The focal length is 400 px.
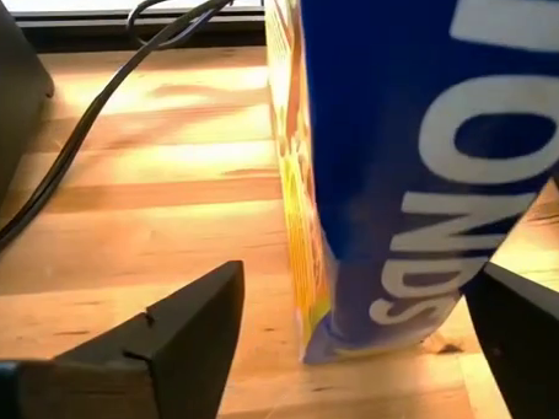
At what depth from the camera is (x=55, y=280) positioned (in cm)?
19.6

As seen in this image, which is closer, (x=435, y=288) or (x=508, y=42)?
(x=508, y=42)

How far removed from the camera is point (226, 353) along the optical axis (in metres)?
0.092

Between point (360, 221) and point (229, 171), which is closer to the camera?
point (360, 221)

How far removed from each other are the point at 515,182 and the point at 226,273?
65mm

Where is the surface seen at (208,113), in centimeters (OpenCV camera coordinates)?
(-4.4, -6.1, 25.9)

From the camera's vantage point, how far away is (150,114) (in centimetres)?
26.0

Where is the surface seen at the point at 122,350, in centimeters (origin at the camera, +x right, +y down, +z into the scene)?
(-2.4, 2.1, 6.3)

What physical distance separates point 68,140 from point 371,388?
21.5 cm

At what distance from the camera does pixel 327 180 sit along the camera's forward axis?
0.060 m

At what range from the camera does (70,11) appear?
291 millimetres

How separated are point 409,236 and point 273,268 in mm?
129

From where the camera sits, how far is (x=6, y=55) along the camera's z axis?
0.730 feet

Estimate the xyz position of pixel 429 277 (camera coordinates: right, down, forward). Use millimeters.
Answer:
(32, 14, 83)

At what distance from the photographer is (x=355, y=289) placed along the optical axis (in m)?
0.085

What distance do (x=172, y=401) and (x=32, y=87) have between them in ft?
0.779

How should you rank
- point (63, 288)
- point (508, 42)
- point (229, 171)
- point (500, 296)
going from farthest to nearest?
point (229, 171)
point (63, 288)
point (500, 296)
point (508, 42)

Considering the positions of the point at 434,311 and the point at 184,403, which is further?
the point at 434,311

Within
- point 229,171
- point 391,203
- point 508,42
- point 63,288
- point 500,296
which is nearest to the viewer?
point 508,42

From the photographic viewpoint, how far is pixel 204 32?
29.6cm

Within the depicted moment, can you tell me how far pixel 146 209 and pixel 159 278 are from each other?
0.042 metres

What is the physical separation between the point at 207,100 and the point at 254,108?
0.033 meters

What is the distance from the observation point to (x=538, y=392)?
7.2 cm
